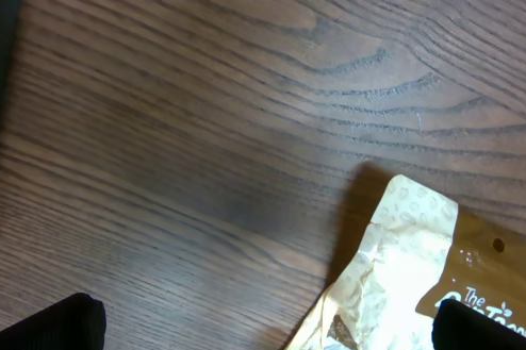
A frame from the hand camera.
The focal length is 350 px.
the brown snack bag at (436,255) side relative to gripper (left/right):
right
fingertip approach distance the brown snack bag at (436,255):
0.070 m
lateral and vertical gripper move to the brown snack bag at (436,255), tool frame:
right: 0.086 m, down: 0.032 m
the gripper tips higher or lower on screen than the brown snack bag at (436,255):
lower
